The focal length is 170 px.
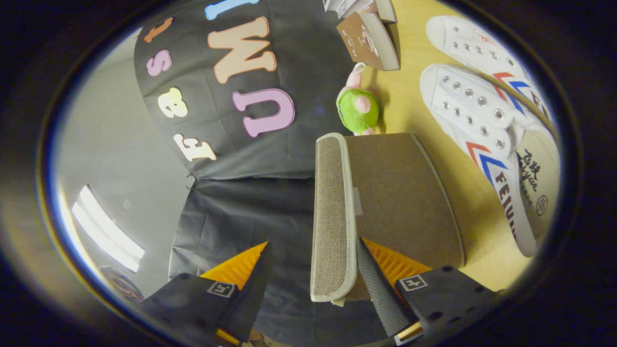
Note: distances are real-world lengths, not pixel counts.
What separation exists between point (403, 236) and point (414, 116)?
247 mm

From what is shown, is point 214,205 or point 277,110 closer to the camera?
point 277,110

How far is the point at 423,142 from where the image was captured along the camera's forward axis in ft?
0.810

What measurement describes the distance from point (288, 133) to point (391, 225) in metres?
0.876

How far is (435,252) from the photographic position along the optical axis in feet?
0.428

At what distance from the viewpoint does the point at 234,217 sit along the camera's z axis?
1.031 meters

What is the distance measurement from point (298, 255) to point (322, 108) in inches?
34.50

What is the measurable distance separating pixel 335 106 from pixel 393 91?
1.690 feet

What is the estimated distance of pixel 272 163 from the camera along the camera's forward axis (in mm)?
1154

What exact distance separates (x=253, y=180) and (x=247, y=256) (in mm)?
1170

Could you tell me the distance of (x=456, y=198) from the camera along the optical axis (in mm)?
165

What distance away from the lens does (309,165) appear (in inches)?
44.73

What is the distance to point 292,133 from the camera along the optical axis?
946 mm

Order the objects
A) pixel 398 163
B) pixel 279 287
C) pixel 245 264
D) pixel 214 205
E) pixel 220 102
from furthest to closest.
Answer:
pixel 214 205, pixel 220 102, pixel 279 287, pixel 398 163, pixel 245 264

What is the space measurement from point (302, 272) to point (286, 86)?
104.6cm

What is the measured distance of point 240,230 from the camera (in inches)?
37.66

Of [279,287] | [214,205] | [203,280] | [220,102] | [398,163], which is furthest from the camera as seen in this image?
[214,205]

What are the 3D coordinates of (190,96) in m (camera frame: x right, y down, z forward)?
(-0.699, -0.523, 0.726)

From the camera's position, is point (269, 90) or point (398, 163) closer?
point (398, 163)

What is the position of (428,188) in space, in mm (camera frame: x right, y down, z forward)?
(161, 23, 189)

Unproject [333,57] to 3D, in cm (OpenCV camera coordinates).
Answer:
(10.2, -58.3, 57.9)

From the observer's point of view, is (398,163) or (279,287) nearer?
(398,163)

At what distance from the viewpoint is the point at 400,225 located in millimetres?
160
